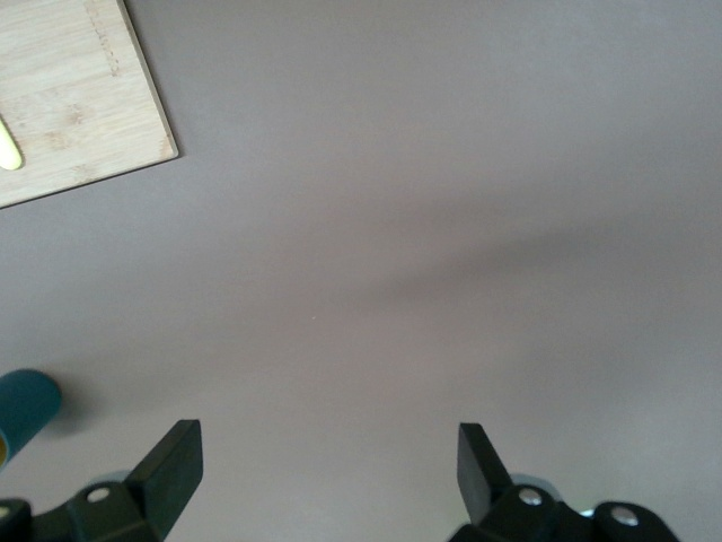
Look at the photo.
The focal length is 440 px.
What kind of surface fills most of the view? A plain, smooth grey surface
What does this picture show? A robot gripper's two black fingers are over a mostly empty grey surface, with part of a light wooden board at the upper left and a teal cylindrical object at the left edge.
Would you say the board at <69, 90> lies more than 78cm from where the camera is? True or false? False
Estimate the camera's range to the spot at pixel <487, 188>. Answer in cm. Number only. 50.7
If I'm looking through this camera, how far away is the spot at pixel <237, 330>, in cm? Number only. 52.9
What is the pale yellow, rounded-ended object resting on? It is resting on the light wooden board.
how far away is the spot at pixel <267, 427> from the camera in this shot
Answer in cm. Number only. 56.5
